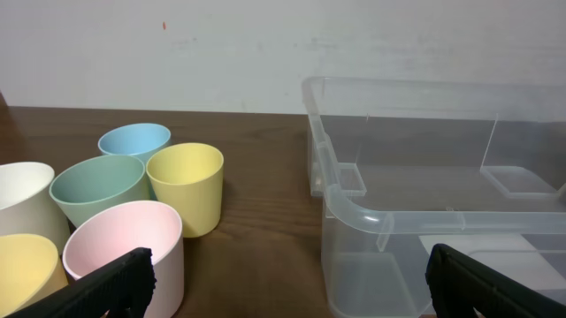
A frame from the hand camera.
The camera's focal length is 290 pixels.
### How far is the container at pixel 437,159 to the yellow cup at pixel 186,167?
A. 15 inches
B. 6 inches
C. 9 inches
A.

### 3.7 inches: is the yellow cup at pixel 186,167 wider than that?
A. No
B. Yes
A.

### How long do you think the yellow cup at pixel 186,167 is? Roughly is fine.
4 inches.

